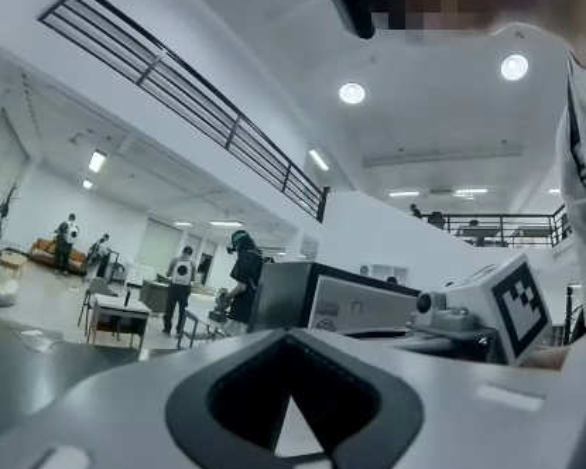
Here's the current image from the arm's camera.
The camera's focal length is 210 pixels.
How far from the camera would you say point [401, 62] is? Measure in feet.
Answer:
Around 11.6 ft.
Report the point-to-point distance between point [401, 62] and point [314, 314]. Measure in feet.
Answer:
Around 17.9 ft.
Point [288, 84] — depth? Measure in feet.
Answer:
Around 14.2 ft.
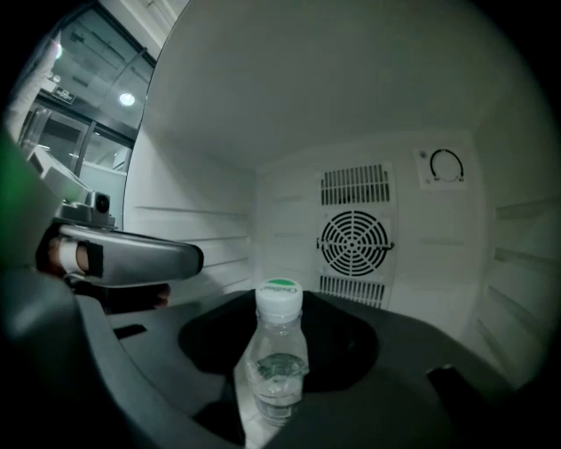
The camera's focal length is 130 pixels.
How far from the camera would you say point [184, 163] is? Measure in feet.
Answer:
Around 0.5 ft.
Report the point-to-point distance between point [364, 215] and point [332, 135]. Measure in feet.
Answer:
Around 0.4 ft.
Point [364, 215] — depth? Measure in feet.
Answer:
Around 0.5 ft.
